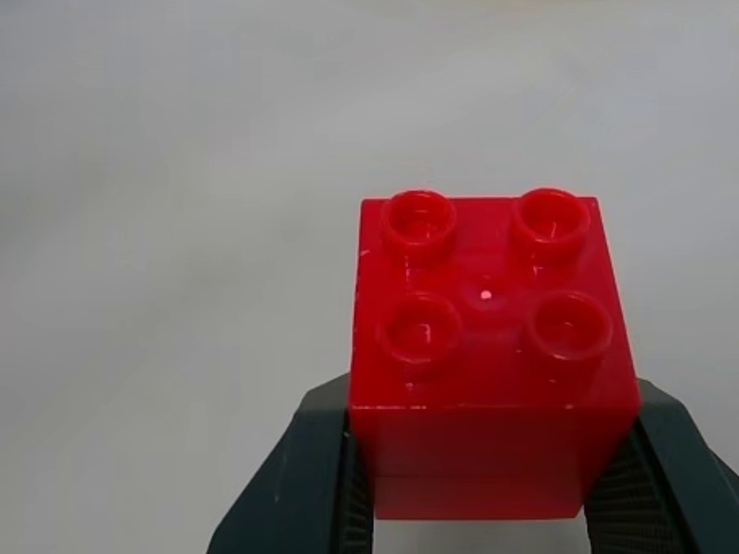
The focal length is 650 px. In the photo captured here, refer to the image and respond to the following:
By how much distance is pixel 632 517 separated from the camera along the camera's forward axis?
0.068m

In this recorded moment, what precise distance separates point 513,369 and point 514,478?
0.018m

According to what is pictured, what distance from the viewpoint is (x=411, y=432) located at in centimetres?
7.3

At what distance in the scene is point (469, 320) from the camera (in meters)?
0.076

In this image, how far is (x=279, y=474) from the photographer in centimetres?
6.7

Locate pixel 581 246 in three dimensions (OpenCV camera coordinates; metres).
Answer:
(0.027, -0.004, 0.080)

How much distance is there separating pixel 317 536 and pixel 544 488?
0.036m

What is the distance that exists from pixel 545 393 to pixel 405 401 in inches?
0.61

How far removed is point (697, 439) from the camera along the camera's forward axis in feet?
0.218

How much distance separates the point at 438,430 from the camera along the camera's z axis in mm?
73

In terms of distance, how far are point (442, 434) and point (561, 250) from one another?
0.088ft

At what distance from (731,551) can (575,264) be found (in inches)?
1.45

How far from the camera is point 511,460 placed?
77mm

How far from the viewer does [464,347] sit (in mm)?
74

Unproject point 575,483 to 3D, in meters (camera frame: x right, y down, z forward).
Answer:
(0.027, 0.027, 0.081)

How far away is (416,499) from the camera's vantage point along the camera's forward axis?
3.38 inches

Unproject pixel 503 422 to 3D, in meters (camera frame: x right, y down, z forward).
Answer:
(0.015, 0.016, 0.071)
